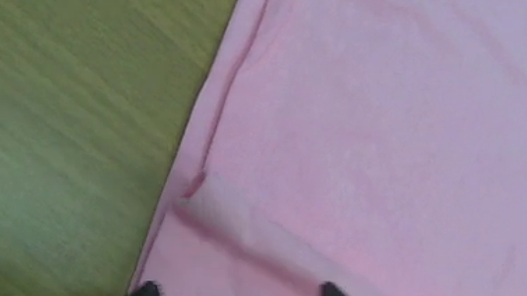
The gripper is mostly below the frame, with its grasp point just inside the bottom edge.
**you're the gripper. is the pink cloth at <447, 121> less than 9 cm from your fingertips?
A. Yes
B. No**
B

